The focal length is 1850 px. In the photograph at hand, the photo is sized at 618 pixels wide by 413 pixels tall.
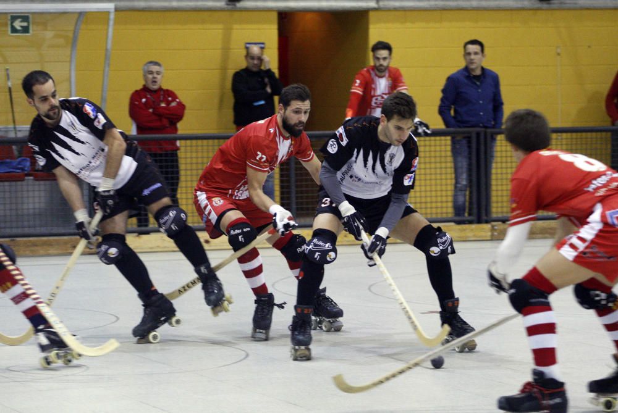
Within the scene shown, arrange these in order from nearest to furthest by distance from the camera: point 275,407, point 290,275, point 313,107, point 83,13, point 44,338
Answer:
point 275,407 → point 44,338 → point 290,275 → point 83,13 → point 313,107

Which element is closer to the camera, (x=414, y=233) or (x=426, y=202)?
(x=414, y=233)

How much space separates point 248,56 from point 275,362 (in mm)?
8606

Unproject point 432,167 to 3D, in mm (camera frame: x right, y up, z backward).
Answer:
(1148, 361, -17187)

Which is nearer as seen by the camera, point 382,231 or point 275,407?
point 275,407

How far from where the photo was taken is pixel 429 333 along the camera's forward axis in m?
10.2

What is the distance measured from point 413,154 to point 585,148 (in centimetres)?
811

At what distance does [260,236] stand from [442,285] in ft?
3.38

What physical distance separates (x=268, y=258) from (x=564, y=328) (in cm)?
578

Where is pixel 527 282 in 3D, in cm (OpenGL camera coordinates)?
(83, -29, -707)

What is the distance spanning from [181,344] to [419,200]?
7.55 metres

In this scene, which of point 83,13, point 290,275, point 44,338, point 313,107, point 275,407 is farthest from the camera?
point 313,107

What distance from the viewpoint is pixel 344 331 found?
409 inches

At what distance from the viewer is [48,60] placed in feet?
56.2

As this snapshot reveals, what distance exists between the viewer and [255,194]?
994 centimetres

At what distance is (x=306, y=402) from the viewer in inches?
298

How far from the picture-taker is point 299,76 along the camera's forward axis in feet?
74.0

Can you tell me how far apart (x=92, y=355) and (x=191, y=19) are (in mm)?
10051

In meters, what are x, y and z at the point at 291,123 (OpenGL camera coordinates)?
(-0.09, 0.45, -9.92)

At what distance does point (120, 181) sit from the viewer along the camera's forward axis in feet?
33.3

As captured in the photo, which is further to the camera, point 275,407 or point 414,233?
point 414,233

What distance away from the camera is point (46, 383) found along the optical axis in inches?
327

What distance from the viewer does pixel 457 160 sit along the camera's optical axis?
1697cm
